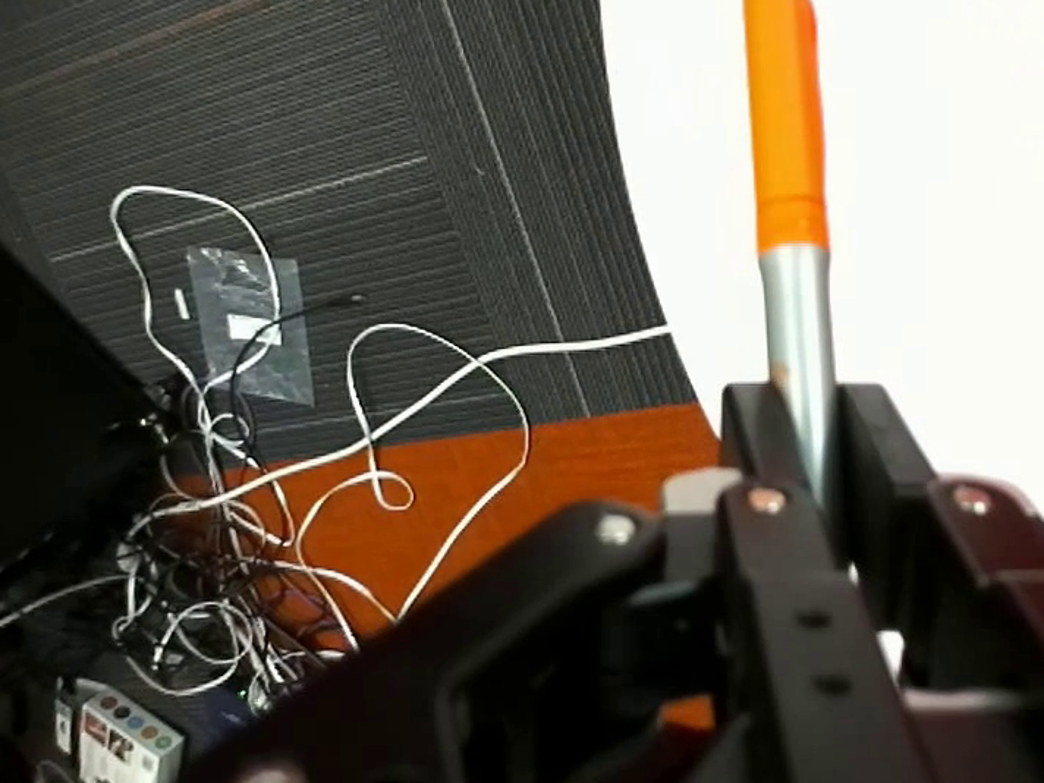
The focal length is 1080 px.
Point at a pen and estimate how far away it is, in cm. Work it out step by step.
Location: (777, 13)
Endpoints: (756, 228), (826, 224)
Apparent span = √((826 − 756)² + (228 − 224)²) = 70 px
Real span ≈ 1.1 cm
Depth = focal length × real span / apparent span = 1080 × 1.1 / 70 = 17.0 cm
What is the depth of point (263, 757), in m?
0.087
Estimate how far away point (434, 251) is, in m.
1.199
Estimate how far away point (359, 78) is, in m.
1.138
